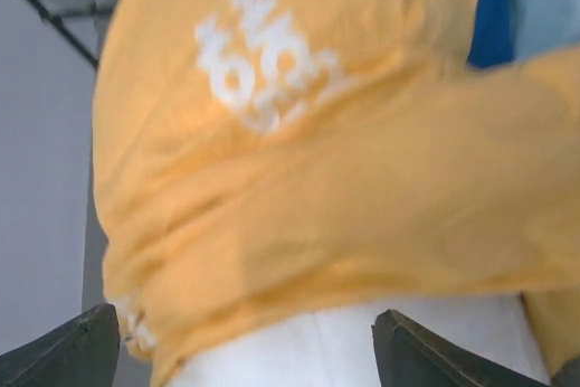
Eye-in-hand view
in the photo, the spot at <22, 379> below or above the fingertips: Below
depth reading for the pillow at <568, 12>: 27.7 cm
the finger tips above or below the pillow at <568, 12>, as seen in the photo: Below
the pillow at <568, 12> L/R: Right
